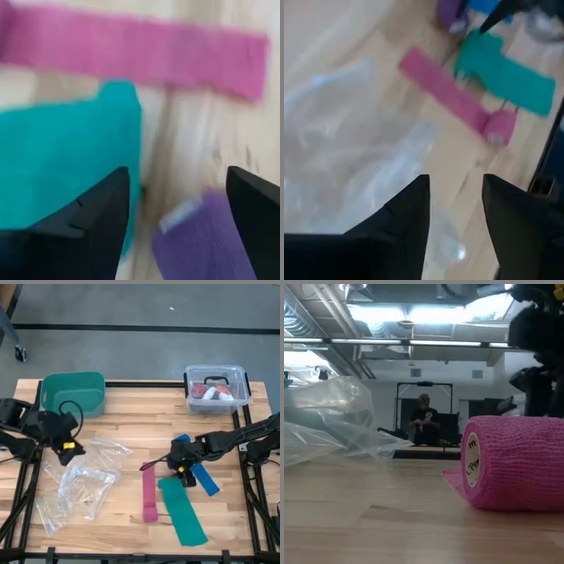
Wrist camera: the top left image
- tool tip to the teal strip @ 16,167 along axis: 0.06 m
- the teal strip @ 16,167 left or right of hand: Left
